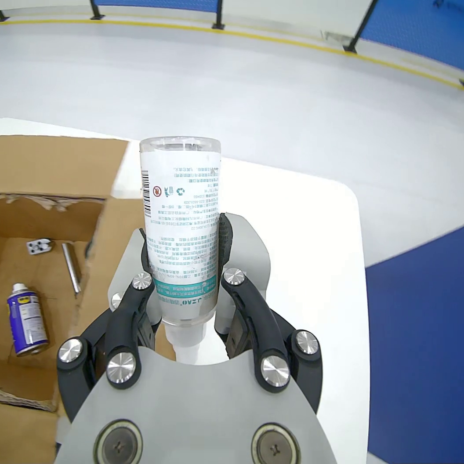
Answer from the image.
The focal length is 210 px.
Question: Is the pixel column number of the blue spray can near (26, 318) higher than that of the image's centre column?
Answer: no

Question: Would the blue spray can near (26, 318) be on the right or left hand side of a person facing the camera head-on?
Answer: right

